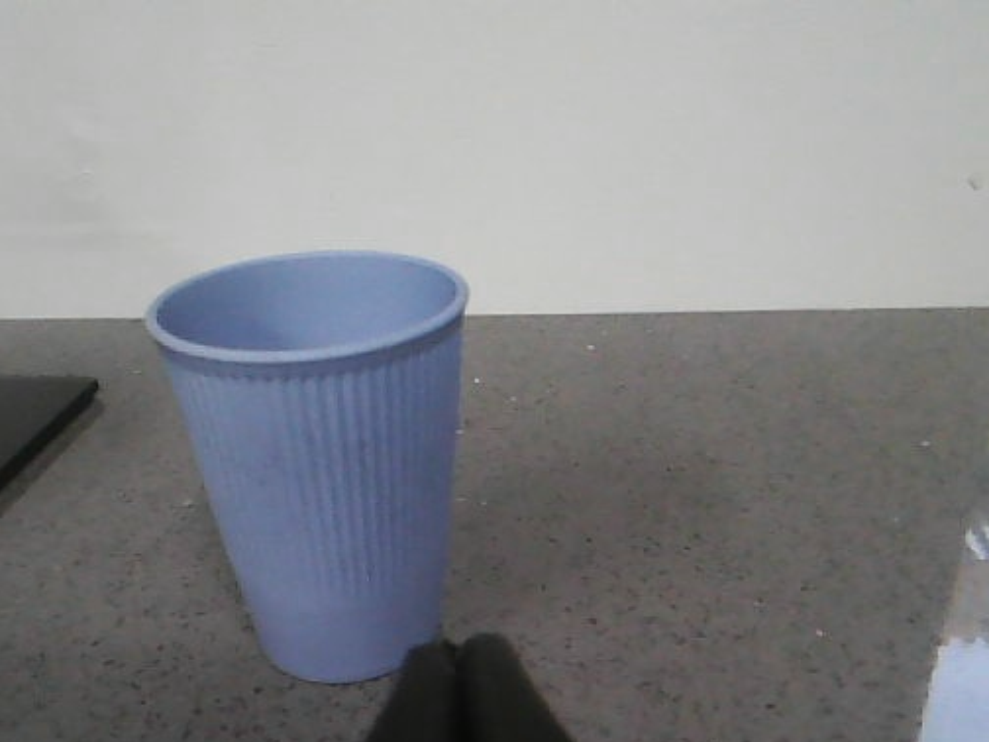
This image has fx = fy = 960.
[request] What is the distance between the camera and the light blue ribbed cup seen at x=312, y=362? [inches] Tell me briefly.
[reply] About 8.5 inches from the camera.
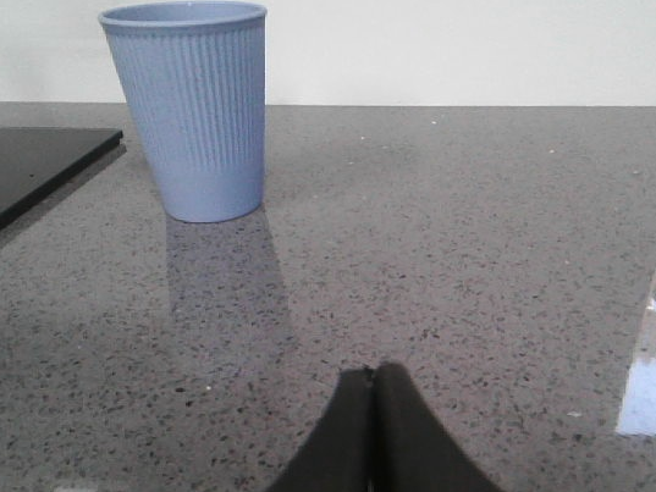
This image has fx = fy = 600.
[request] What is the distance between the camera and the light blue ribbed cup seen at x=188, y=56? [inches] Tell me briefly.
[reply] About 10.9 inches from the camera.
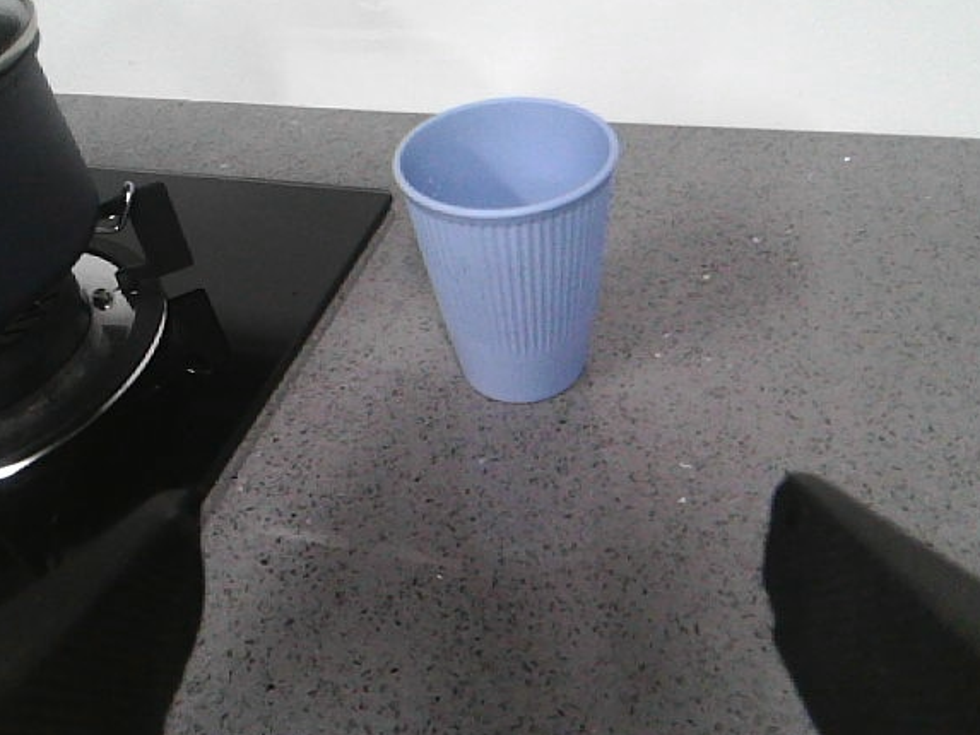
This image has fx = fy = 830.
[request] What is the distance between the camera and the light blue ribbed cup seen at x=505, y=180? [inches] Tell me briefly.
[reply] About 13.7 inches from the camera.
